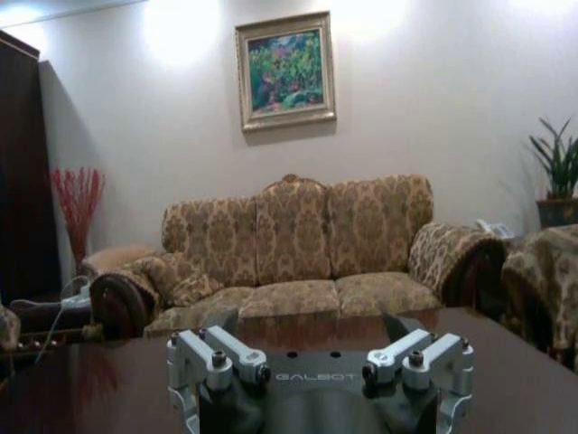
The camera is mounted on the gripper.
Question: Which one is closer to the lens, the spot at (562,345) or the table @ (515,379), in this image?
A. the spot at (562,345) B. the table @ (515,379)
Answer: B.

Question: How far into the scene is the spot at (554,52), counting from the camera?
A. 2.29 meters B. 3.65 meters
Answer: A.

Question: Which one is less deep in the scene, the spot at (196,254) or the spot at (105,240)?
A. the spot at (105,240) B. the spot at (196,254)
Answer: B.

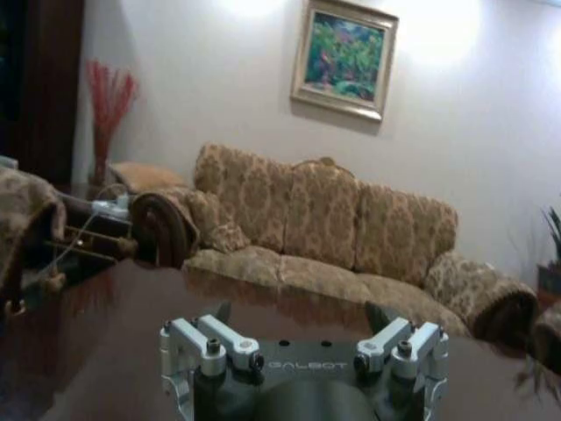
Question: Which one is closer to the lens, the spot at (82,235) or the table @ (97,324), in this image?
A. the spot at (82,235) B. the table @ (97,324)
Answer: B.

Question: How far into the scene is the spot at (153,151), counting from the camera?
A. 3.68 meters B. 2.50 meters C. 1.70 meters D. 5.42 meters
Answer: B.

Question: Which one is less deep in the scene, the spot at (163,74) or the spot at (472,371)?
A. the spot at (472,371) B. the spot at (163,74)
Answer: A.

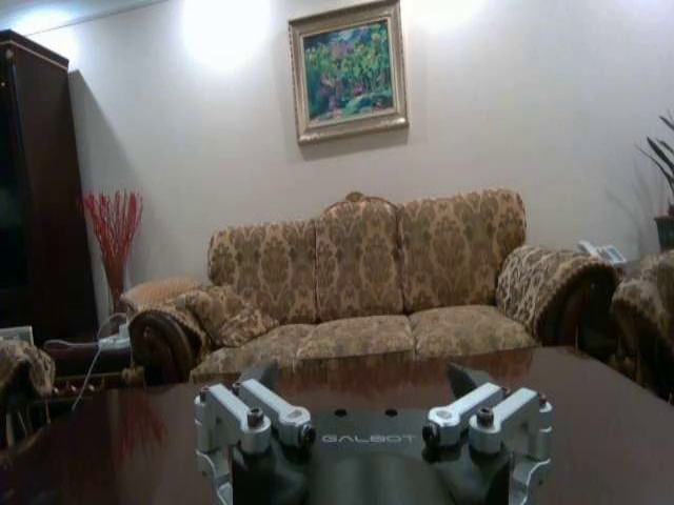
Question: Which one is closer to the lens, the spot at (72,278) or the table @ (611,420), in this image?
A. the spot at (72,278) B. the table @ (611,420)
Answer: B.

Question: How far into the scene is the spot at (39,446), counting from the camera?
A. 1.95 meters B. 4.03 meters C. 0.94 meters
Answer: C.

Question: Which one is less deep in the scene, the spot at (364,385) or the spot at (205,233)?
A. the spot at (205,233) B. the spot at (364,385)
Answer: B.

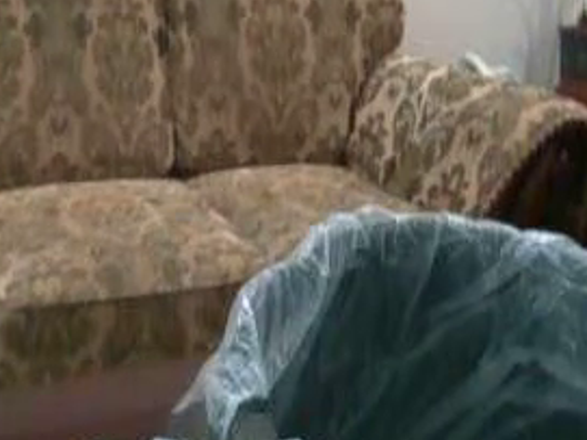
Question: Which one is closer to the lens, the whitish-pink bag liner @ (497,363) or the spot at (416,92), in this image?
A. the spot at (416,92) B. the whitish-pink bag liner @ (497,363)
Answer: B.

Question: How far into the scene is the spot at (87,176), counting from the camera?
A. 1.81 meters B. 3.30 meters
Answer: A.

Question: Which one is less deep in the scene, the spot at (334,278) or the spot at (289,154)?
A. the spot at (289,154) B. the spot at (334,278)
Answer: B.

